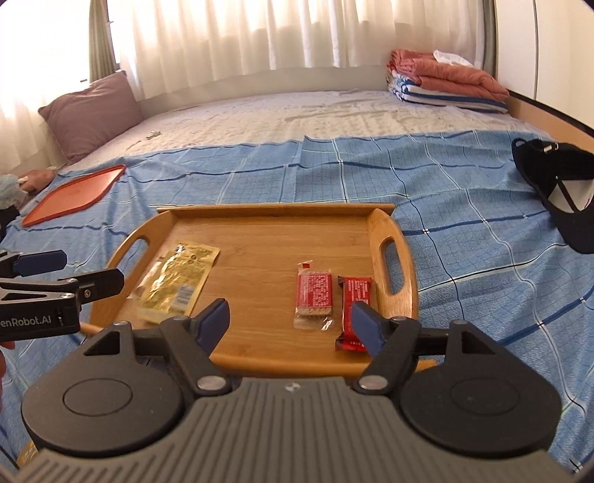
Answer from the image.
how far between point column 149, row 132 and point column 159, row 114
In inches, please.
I'd say 19.9in.
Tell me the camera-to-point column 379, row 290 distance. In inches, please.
Somewhere near 10.8in.
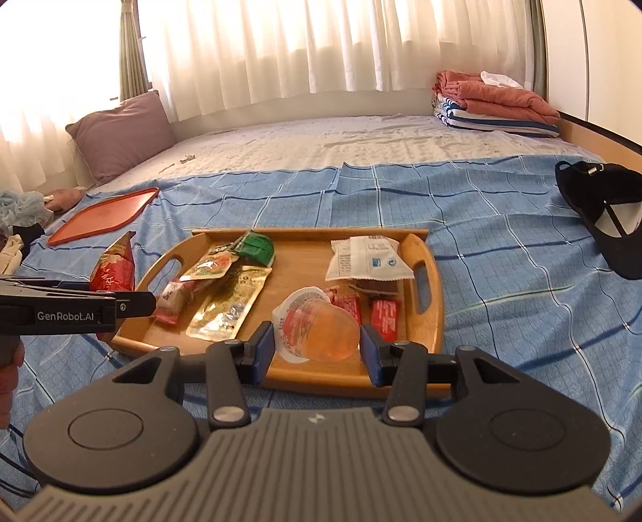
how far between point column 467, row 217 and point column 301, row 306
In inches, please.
I'd say 16.4in.
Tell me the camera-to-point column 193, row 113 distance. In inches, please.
Somewhere near 59.7in.
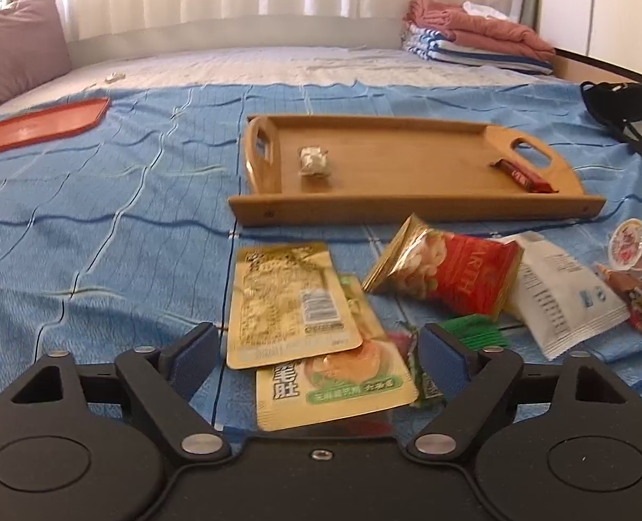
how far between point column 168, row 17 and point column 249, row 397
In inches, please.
I'd say 66.6in.
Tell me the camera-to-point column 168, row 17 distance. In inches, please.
Somewhere near 52.9in.
